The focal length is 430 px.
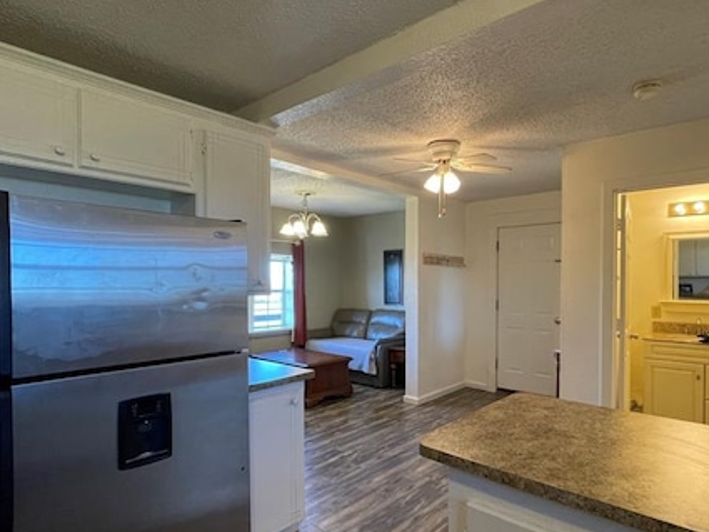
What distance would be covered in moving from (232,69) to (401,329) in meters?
4.24

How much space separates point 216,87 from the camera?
2.34 m

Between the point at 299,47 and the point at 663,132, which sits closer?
the point at 299,47

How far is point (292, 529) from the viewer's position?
231 cm

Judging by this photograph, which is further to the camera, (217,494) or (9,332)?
(217,494)

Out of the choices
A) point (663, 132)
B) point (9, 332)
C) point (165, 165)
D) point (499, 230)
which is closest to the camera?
point (9, 332)

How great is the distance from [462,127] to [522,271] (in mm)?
2742

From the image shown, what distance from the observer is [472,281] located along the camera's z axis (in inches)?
212

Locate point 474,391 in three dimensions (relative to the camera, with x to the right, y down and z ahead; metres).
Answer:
(1.50, 1.55, 5.16)

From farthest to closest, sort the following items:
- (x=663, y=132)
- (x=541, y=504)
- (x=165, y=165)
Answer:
(x=663, y=132)
(x=165, y=165)
(x=541, y=504)

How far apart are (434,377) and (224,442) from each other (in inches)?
136

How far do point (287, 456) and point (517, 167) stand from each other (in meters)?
2.90

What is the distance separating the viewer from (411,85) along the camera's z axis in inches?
85.7

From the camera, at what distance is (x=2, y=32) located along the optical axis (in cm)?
189

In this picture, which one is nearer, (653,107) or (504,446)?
(504,446)

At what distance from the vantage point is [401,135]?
294 cm

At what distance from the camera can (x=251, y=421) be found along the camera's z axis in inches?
82.6

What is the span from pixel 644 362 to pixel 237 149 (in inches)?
142

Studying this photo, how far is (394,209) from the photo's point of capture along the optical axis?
6.34 metres

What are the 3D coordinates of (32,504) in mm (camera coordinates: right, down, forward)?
(-965, 729, 1385)

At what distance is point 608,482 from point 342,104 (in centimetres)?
208

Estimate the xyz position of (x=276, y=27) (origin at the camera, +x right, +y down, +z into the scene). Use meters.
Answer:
(-0.29, -0.92, 1.78)

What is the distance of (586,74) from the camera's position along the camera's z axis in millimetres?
1970
